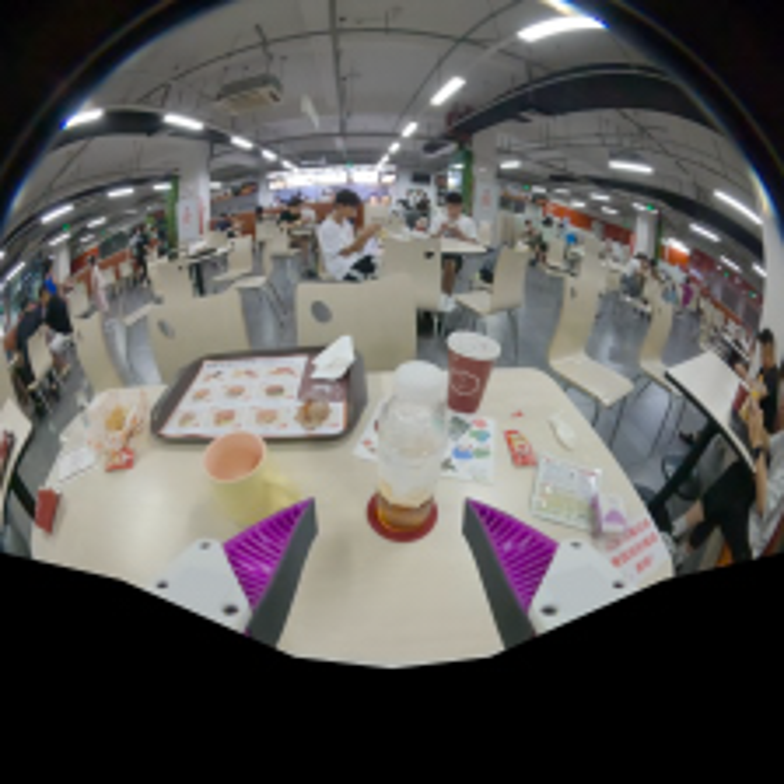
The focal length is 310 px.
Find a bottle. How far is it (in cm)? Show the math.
Pixel: (411, 428)
Opposite edges: (379, 446), (446, 446)
Size in pixels = 446 − 379 = 67 px
Real size ≈ 6.0 cm
Distance from the camera = focal length × real size / size in pixels = 310 × 6.0 / 67 = 27.8 cm
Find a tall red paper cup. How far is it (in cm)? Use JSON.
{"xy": [470, 358], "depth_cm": 46.9}
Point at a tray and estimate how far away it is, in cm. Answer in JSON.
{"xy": [351, 390], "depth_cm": 54.5}
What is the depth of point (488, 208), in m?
5.625
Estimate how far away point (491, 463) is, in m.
0.441
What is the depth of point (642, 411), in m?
1.856
